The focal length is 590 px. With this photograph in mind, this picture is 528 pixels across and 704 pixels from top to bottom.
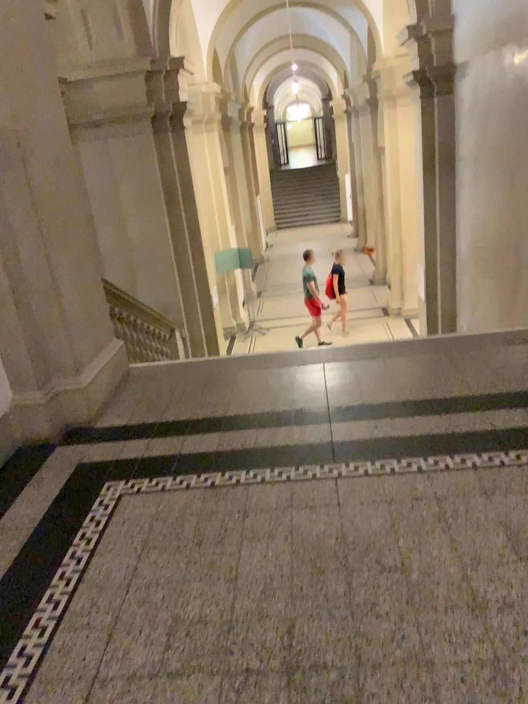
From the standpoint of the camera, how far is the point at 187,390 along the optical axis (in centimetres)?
386

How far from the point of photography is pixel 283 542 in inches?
90.5

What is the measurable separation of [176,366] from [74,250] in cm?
118

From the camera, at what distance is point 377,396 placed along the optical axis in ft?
11.3

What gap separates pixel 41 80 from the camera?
338 cm

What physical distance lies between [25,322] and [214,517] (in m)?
1.59

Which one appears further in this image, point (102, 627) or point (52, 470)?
point (52, 470)

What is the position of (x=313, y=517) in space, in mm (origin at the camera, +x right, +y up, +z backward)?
(209, -713, -2420)

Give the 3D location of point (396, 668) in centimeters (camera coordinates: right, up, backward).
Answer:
(39, -94, -170)

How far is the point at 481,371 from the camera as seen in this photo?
3559 mm

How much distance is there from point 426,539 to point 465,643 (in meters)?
0.48

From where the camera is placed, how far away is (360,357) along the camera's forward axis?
4004 millimetres

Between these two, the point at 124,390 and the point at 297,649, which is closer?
the point at 297,649

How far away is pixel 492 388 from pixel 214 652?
7.23 feet

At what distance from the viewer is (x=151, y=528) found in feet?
8.16

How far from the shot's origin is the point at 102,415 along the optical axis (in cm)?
365

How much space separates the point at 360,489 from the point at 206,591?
82cm

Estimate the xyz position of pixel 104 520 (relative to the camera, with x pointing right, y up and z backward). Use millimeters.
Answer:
(-699, -775, -2588)

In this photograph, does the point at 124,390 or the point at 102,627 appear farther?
the point at 124,390

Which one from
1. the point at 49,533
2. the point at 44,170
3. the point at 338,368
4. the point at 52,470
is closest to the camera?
the point at 49,533

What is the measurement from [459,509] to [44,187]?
2.73 metres

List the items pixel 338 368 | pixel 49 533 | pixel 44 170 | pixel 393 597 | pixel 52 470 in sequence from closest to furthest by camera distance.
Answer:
pixel 393 597
pixel 49 533
pixel 52 470
pixel 44 170
pixel 338 368

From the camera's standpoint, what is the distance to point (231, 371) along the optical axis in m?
4.06
